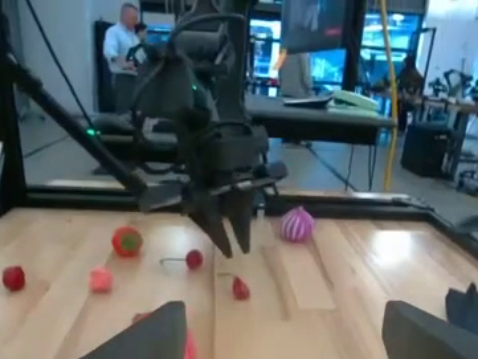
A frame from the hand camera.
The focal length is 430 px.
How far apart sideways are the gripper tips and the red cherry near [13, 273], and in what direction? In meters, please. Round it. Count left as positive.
0.27
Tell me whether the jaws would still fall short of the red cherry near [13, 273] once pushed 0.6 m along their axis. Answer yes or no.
no
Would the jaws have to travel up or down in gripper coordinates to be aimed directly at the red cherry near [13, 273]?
down
